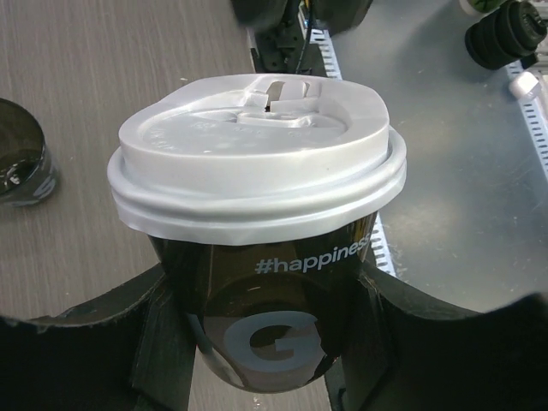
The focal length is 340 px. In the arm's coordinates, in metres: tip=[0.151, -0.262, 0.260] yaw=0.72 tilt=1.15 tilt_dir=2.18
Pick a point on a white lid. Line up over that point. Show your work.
White lid: pixel (208, 169)
Where the gripper would land: (267, 248)
Gap right in the image ≈ -0.031 m
Gap up in the image ≈ 0.004 m
Image right, in the arm's axes = (cos(yaw), sin(yaw)) = (cos(0.72), sin(0.72)) = (0.752, 0.659)
Image up, in the arm's axes = (-sin(yaw), cos(yaw)) = (-0.659, 0.752)
Move = gap right × image right + gap up × image up = -0.031 × (0.752, 0.659) + 0.004 × (-0.659, 0.752) = (-0.026, -0.017) m
Target = tip + move = (0.151, -0.262) + (-0.026, -0.017) = (0.125, -0.279) m
Distance to move = √((-0.026)² + (-0.017)²) = 0.031 m
Lined up before moving (within 0.02 m)? 0.031 ≥ 0.02, so no
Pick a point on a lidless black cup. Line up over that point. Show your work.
Lidless black cup: pixel (29, 190)
Where the gripper would land: (267, 248)
Gap right in the image ≈ -0.172 m
Gap up in the image ≈ 0.069 m
Image right, in the arm's axes = (cos(yaw), sin(yaw)) = (cos(0.72), sin(0.72)) = (0.752, 0.659)
Image up, in the arm's axes = (-sin(yaw), cos(yaw)) = (-0.659, 0.752)
Move = gap right × image right + gap up × image up = -0.172 × (0.752, 0.659) + 0.069 × (-0.659, 0.752) = (-0.175, -0.061) m
Target = tip + move = (0.151, -0.262) + (-0.175, -0.061) = (-0.024, -0.323) m
Distance to move = √((-0.175)² + (-0.061)²) = 0.185 m
Lined up before moving (within 0.02 m)? 0.185 ≥ 0.02, so no
